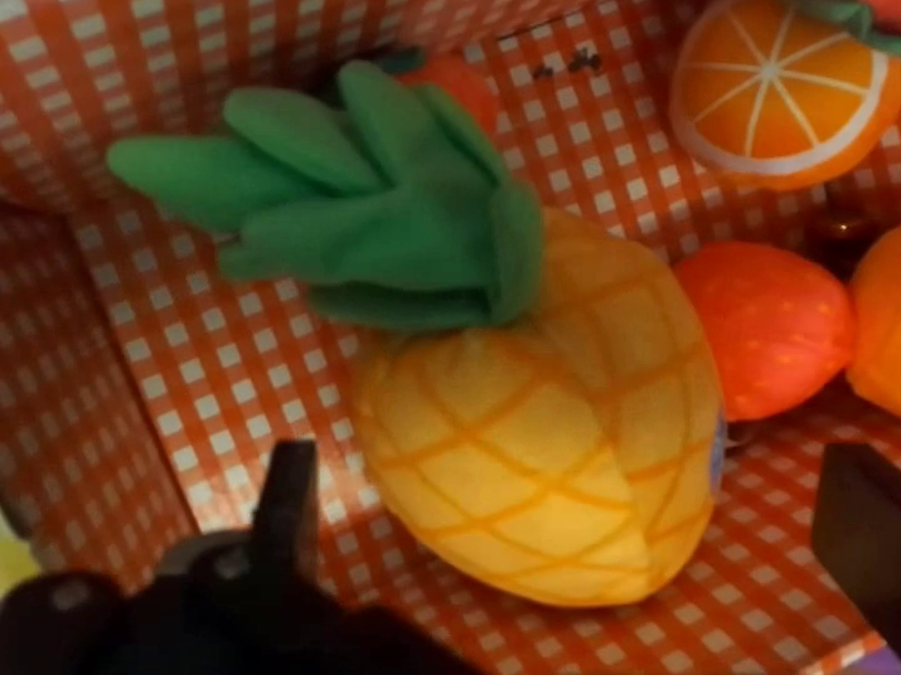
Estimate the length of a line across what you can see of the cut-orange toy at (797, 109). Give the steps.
Real size ~ 5.3 cm
Edge pixels: (683, 44), (868, 150)
Apparent size = sqrt((868 - 683)**2 + (150 - 44)**2) = 213 px
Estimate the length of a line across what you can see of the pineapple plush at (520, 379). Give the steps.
Real size ~ 13.1 cm
Edge pixels: (287, 92), (677, 572)
Apparent size = sqrt((677 - 287)**2 + (572 - 92)**2) = 618 px
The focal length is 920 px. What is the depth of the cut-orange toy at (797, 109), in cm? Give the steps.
Depth = focal length * real size / apparent size = 920 * 5.3 / 213 = 22.9 cm
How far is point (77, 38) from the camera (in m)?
0.160
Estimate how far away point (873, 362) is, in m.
0.236
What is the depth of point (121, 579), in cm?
20.3
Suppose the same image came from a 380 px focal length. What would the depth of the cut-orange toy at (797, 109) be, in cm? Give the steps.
Depth = focal length * real size / apparent size = 380 * 5.3 / 213 = 9.5 cm
